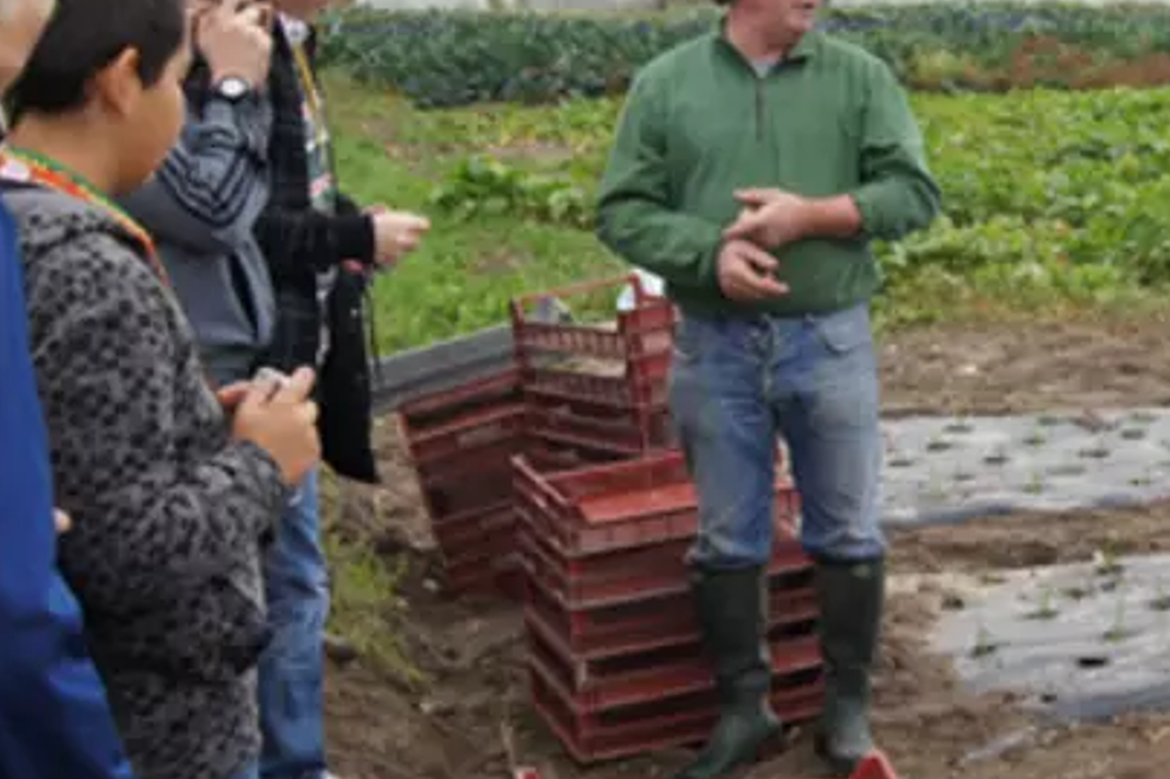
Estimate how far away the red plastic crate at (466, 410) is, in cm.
609.4
